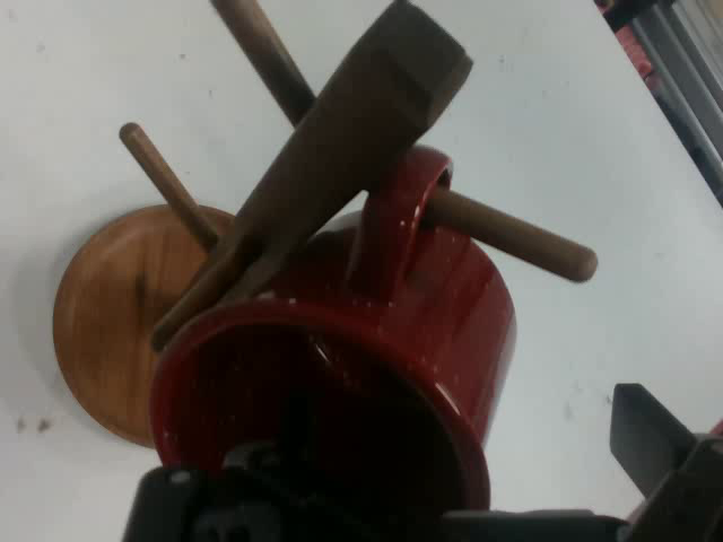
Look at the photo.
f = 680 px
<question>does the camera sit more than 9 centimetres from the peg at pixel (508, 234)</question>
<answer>yes</answer>
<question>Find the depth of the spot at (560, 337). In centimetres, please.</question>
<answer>about 53.2 centimetres</answer>
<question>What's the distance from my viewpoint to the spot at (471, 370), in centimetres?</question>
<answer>about 18.0 centimetres</answer>
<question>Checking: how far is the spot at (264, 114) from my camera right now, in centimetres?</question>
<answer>about 48.5 centimetres</answer>
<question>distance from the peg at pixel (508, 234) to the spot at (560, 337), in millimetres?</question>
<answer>about 389 millimetres</answer>
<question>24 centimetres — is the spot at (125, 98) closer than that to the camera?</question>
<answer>no</answer>
